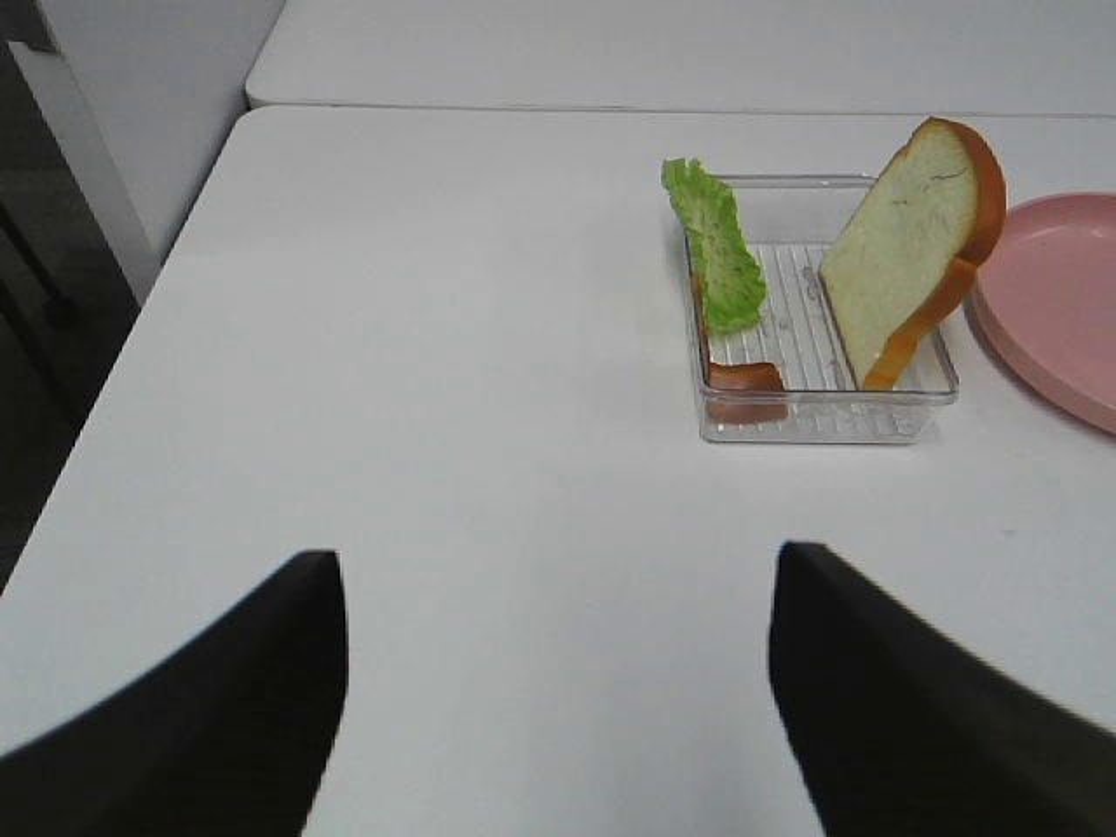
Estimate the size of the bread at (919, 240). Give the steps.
Actual size ≈ 13.6 cm
Opposite edges: (845, 348), (986, 143)
Size in the image = √((986 − 845)² + (348 − 143)²) = 249 px
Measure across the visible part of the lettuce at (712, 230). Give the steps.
Actual size ≈ 11.1 cm
Opposite edges: (691, 160), (742, 327)
Size in the image = √((742 − 691)² + (327 − 160)²) = 175 px
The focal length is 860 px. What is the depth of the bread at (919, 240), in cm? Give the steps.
Depth = focal length × actual size ÷ size in the image = 860 × 13.6 ÷ 249 = 47.0 cm
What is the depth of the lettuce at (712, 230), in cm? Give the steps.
Depth = focal length × actual size ÷ size in the image = 860 × 11.1 ÷ 175 = 54.5 cm
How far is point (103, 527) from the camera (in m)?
0.449
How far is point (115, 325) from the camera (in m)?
1.581
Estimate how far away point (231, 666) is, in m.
0.086
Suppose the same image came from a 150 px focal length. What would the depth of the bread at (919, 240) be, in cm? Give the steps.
Depth = focal length × actual size ÷ size in the image = 150 × 13.6 ÷ 249 = 8.2 cm
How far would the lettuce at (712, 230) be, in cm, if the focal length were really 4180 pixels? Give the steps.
Depth = focal length × actual size ÷ size in the image = 4180 × 11.1 ÷ 175 = 265.1 cm
